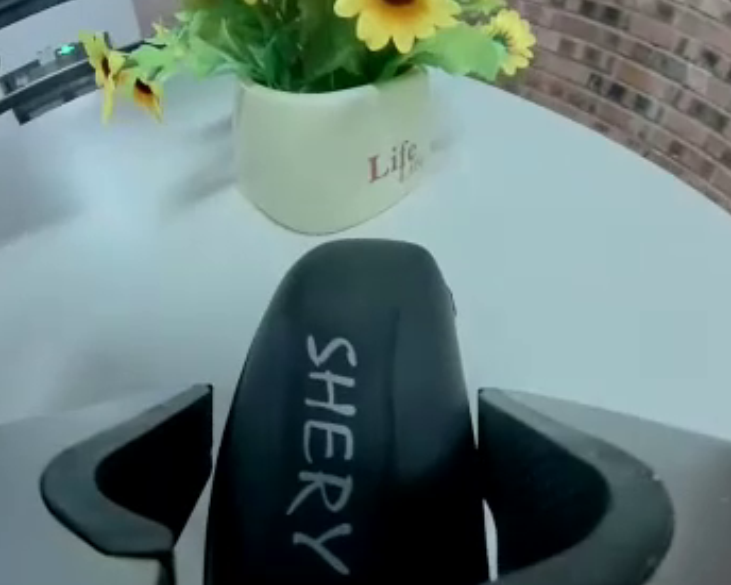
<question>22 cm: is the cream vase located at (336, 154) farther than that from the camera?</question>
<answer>No</answer>
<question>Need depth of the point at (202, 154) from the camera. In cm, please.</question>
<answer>22.4 cm</answer>
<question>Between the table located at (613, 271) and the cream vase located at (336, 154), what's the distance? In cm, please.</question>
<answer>18.1 cm</answer>
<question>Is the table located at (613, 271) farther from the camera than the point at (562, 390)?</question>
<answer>Yes</answer>
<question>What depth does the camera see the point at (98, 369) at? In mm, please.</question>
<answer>129 mm</answer>
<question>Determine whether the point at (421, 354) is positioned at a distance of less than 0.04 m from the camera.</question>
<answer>No</answer>
